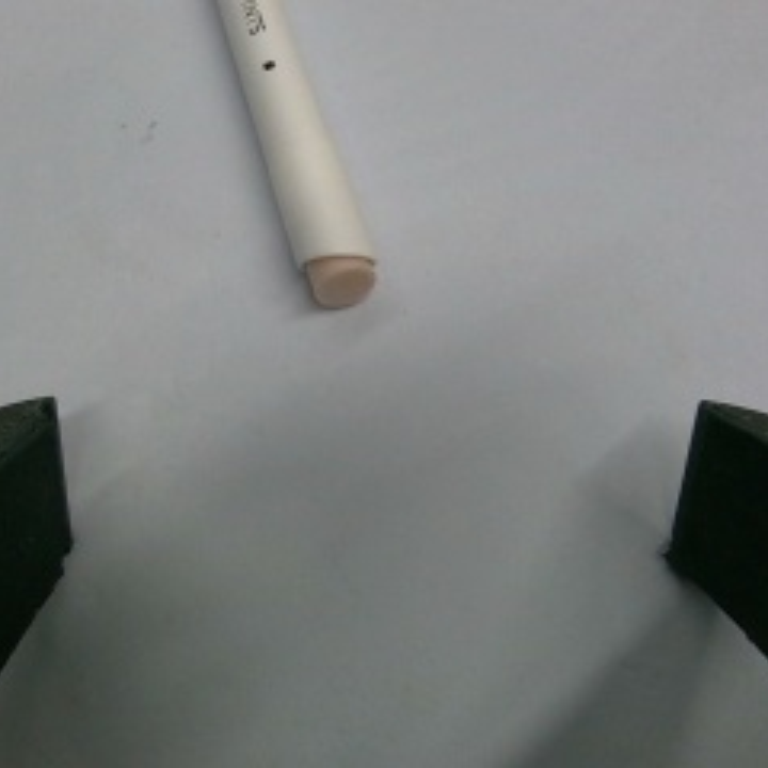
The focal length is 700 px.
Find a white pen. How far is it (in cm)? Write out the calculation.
Location: (321, 219)
Edges: (265, 159), (332, 137)
Span in the image = √((332 - 265)² + (159 - 137)²) = 71 px
Actual span ≈ 1.2 cm
Depth = focal length · actual span / span in the image = 700 · 1.2 / 71 = 11.8 cm
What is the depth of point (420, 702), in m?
0.091
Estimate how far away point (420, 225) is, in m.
0.128
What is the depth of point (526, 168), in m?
0.134
